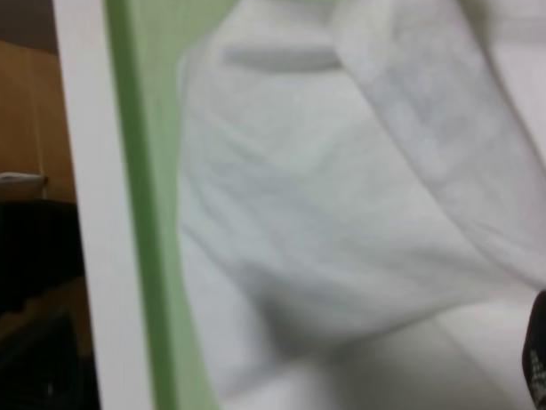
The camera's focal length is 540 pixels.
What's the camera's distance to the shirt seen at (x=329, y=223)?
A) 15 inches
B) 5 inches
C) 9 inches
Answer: C) 9 inches
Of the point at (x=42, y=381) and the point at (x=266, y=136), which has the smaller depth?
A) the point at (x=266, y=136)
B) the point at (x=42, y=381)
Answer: B) the point at (x=42, y=381)
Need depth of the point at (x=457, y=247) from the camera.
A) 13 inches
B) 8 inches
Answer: B) 8 inches
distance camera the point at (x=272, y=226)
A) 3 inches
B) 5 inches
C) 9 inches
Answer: C) 9 inches
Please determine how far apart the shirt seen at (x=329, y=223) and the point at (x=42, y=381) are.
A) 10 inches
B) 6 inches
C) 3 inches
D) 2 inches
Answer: B) 6 inches
